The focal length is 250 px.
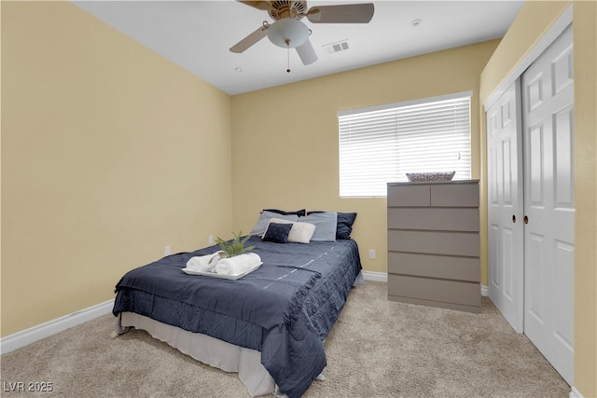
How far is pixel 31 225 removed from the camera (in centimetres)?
195

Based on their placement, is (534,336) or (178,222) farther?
(178,222)

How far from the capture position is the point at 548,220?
1.63 m

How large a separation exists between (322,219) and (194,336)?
1901 mm

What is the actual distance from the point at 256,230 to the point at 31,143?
2.24 metres

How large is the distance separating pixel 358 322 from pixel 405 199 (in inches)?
49.2

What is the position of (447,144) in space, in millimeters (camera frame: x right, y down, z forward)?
(1732, -630, 2957)

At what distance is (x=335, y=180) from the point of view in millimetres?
3457

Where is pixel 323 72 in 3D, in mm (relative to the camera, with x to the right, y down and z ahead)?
(329, -1689, 3383)

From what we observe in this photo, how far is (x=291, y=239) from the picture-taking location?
2979 millimetres

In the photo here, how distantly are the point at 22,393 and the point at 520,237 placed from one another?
3.40 metres

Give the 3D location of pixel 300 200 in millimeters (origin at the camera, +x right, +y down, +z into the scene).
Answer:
(34, 27, 3668)

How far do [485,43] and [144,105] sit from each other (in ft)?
12.4

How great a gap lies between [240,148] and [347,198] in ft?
6.33

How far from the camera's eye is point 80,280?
2254mm

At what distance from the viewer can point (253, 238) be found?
10.6 ft

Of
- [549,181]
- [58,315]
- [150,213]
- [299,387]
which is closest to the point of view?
[299,387]

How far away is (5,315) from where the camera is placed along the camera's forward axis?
182 centimetres

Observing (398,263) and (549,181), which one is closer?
(549,181)

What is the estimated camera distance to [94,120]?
2357mm

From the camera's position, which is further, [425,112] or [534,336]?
[425,112]

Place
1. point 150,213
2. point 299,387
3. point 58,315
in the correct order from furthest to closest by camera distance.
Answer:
1. point 150,213
2. point 58,315
3. point 299,387

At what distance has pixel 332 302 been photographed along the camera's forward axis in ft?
6.33
